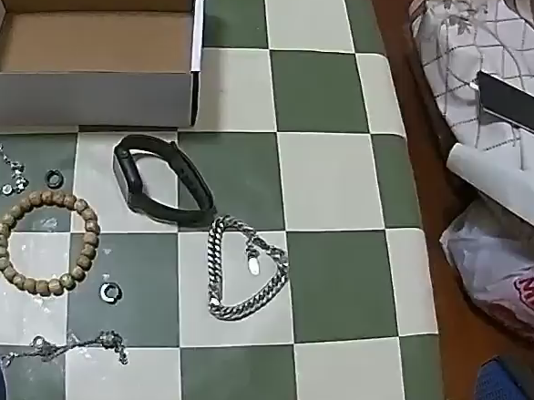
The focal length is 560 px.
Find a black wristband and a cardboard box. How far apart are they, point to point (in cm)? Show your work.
Black wristband: pixel (190, 217), depth ~ 38.8 cm
Cardboard box: pixel (95, 36), depth ~ 45.1 cm
Gap in the image plane ~ 17.4 cm
Depth gap = 45.1 - 38.8 = 6.3 cm
Distance = sqrt(gap in the image plane**2 + depth gap**2) = sqrt(17.4**2 + 6.3**2) = 18.5 cm
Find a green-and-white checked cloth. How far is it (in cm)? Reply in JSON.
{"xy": [323, 390], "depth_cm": 36.1}
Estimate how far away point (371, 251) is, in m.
0.404
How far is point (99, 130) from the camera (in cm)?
42.0
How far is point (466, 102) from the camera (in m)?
0.799
